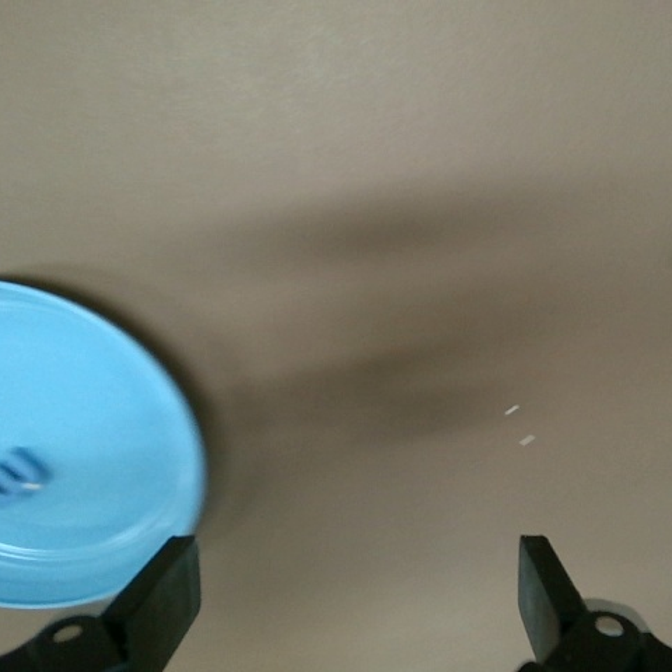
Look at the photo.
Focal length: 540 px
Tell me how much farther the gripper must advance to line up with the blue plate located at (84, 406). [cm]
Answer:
13.1
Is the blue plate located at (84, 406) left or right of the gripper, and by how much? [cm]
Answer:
15.9 to the left
